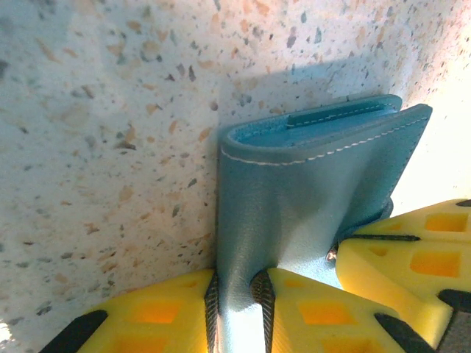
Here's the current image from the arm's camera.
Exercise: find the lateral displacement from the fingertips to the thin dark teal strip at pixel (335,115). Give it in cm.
2.9 centimeters right
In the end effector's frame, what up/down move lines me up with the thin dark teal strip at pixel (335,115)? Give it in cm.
4.9 centimeters up
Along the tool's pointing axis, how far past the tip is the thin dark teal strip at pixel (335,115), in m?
0.021 meters
